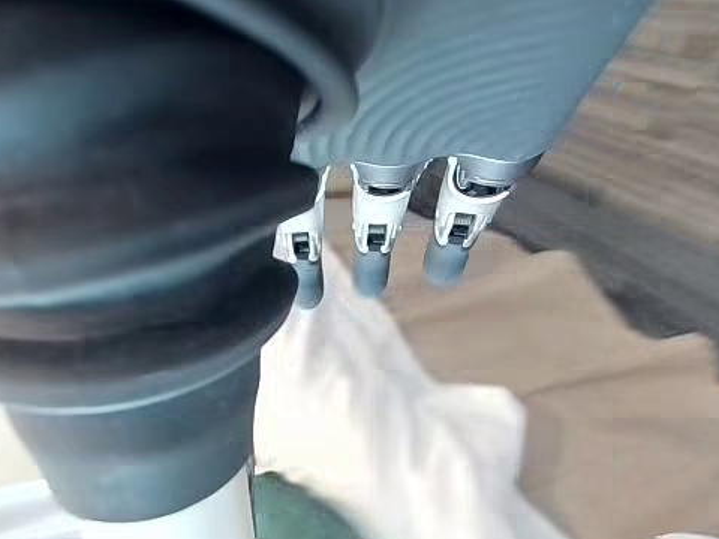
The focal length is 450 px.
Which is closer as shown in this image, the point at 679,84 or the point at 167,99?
the point at 167,99

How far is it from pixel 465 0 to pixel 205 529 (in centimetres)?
8.1

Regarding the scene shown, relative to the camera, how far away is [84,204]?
0.043m

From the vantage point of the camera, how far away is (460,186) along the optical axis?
0.457 feet

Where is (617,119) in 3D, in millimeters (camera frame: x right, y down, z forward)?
(362, -209, 706)

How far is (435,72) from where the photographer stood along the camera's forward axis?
0.233ft

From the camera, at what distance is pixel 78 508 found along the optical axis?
5.9 cm

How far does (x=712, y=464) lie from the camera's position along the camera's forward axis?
30.6 cm

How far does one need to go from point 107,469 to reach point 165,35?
2.07 inches

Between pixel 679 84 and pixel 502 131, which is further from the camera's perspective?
pixel 679 84

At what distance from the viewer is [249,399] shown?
69 mm

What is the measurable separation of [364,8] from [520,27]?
24 millimetres

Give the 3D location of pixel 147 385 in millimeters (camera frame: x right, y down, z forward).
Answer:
(-25, 14, 50)

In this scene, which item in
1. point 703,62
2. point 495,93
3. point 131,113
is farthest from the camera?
point 703,62

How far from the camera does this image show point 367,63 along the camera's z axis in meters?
0.065

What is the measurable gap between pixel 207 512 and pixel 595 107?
806 millimetres

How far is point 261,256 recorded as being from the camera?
6.3 centimetres

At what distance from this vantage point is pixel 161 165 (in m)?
0.046

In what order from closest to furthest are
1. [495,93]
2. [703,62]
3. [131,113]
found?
[131,113], [495,93], [703,62]

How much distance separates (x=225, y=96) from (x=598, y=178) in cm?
79.2

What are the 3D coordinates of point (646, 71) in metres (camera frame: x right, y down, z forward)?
(0.374, -0.258, 0.665)

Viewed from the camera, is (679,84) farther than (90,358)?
Yes
